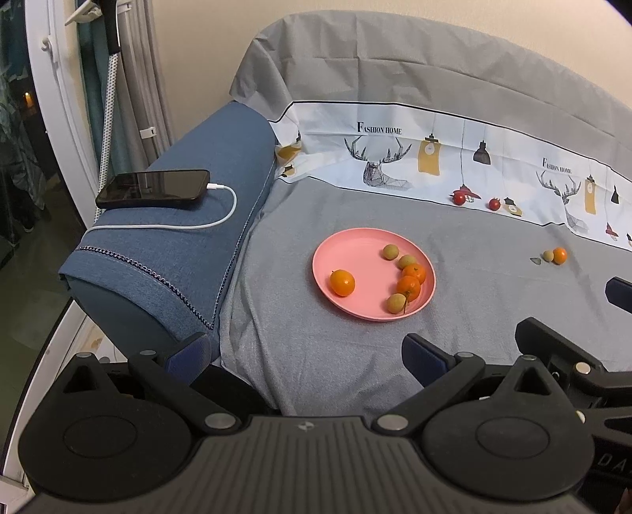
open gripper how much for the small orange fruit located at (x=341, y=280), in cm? 3.6 cm
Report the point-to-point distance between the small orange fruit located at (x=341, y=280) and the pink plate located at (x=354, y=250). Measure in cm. 10.1 cm
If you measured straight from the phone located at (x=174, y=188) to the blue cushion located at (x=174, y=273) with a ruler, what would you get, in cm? 12.7 cm
